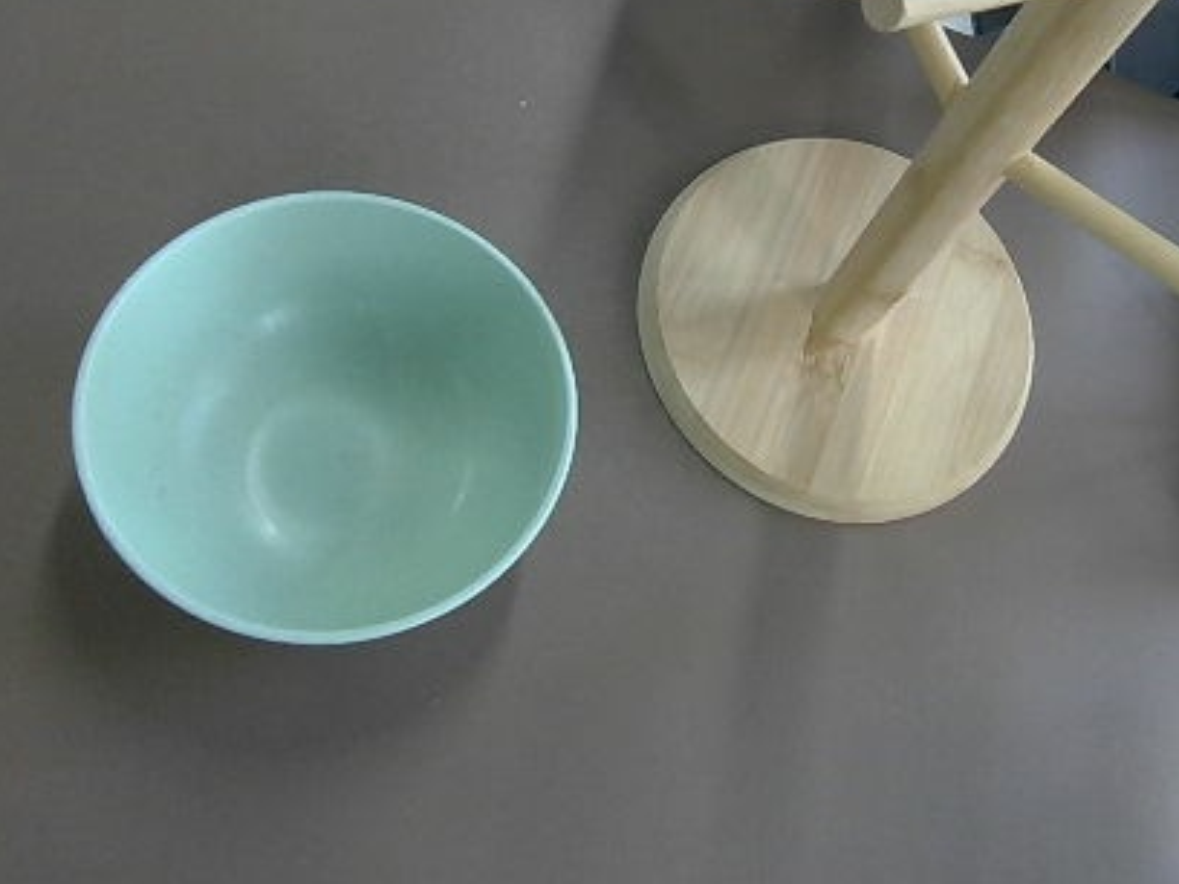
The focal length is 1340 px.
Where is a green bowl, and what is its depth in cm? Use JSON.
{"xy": [327, 388], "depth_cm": 41.9}
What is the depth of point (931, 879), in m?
0.42
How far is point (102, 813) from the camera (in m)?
0.37
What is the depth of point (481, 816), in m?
0.40
